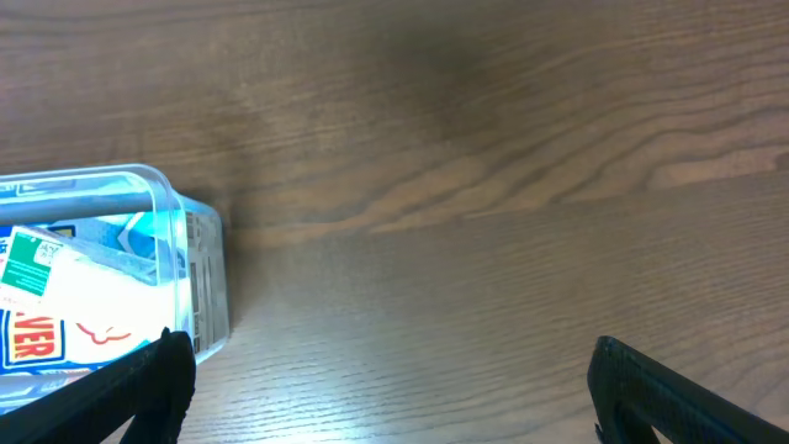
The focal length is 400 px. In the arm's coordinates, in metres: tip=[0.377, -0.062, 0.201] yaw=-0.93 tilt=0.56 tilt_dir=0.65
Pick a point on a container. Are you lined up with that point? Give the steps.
Container: pixel (114, 207)
Going straight down, the gripper lands at: (393, 302)
Gap right in the image ≈ -0.193 m
Gap up in the image ≈ 0.064 m
Image right, in the arm's axes = (cos(yaw), sin(yaw)) = (cos(-0.93), sin(-0.93)) = (0.598, -0.802)
Image up, in the arm's axes = (-sin(yaw), cos(yaw)) = (0.802, 0.598)
Move = gap right × image right + gap up × image up = -0.193 × (0.598, -0.802) + 0.064 × (0.802, 0.598) = (-0.064, 0.193) m
Target = tip + move = (0.377, -0.062) + (-0.064, 0.193) = (0.313, 0.131) m
Distance to move = √((-0.064)² + 0.193²) = 0.203 m
Lined up (within 0.02 m)? 0.203 ≥ 0.02, so no
